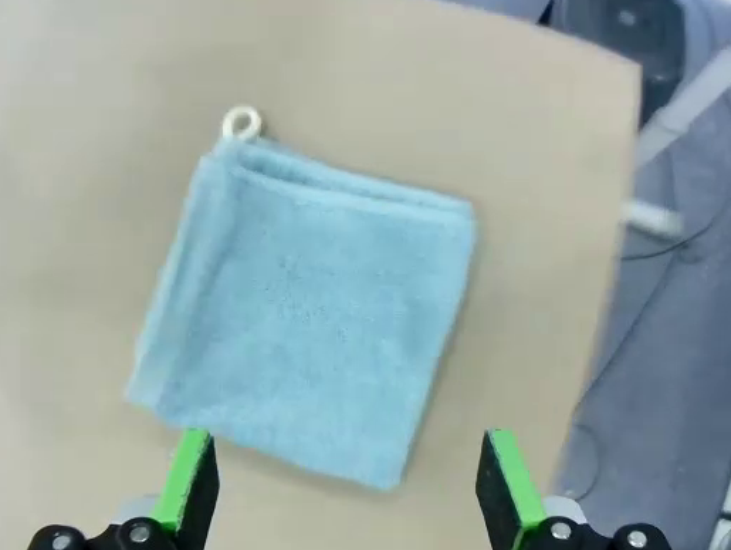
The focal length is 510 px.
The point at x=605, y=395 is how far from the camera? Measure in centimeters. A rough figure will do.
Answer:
114 centimeters
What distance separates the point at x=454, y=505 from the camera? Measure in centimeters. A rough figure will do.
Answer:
29 centimeters
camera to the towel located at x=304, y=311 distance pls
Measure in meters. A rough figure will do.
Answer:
0.28 meters
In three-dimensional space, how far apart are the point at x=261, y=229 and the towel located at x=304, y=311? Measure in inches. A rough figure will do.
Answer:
2 inches
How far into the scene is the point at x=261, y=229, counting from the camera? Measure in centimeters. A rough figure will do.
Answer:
29 centimeters
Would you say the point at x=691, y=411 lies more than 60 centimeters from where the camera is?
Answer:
yes
